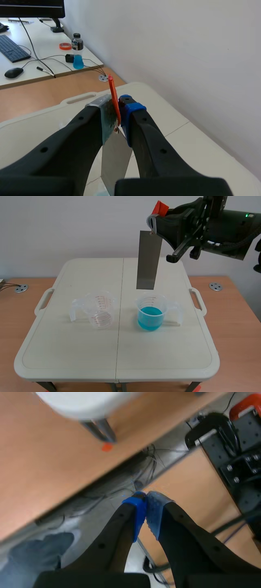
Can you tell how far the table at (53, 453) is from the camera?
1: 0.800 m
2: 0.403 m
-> 2
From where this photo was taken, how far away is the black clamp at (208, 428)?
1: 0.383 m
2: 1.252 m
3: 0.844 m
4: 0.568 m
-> 1
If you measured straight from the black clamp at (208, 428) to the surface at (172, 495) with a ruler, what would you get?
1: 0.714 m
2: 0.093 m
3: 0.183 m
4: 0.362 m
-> 3
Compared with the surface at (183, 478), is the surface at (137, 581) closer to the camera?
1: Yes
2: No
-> 1
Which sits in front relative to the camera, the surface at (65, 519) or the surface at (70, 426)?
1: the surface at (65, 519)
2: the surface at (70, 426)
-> 2
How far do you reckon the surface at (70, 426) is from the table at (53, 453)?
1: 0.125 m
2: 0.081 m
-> 2
